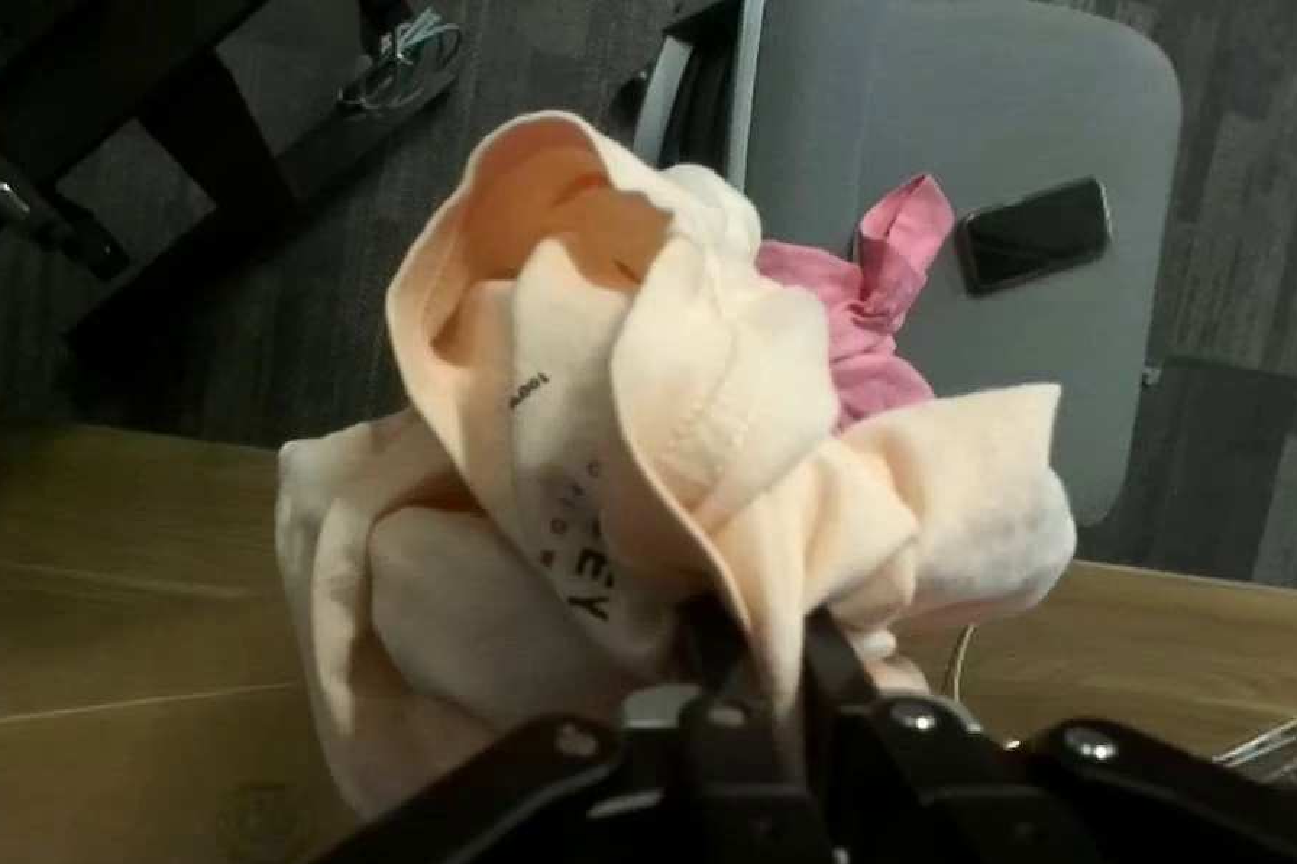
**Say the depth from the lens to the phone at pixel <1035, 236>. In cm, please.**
104.1

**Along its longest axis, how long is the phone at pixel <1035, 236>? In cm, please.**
15.9

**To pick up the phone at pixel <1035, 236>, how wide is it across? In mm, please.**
76

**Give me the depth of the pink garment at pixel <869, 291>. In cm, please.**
50.4

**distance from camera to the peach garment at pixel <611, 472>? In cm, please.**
16.1

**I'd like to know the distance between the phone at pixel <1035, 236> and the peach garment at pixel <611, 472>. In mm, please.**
1027

